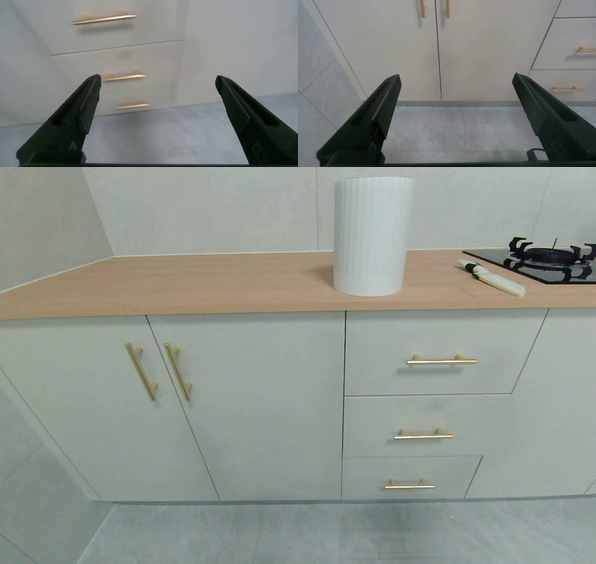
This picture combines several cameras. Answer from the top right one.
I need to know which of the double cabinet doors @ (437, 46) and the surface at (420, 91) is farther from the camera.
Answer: the surface at (420, 91)
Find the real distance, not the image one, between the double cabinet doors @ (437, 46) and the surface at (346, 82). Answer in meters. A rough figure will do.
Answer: about 0.45 m
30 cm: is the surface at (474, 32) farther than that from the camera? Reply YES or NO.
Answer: YES
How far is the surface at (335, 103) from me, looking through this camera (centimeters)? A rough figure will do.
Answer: about 61 cm
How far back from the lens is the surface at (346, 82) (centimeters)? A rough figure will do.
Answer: about 68 cm
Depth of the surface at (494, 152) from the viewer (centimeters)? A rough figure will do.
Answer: about 71 cm
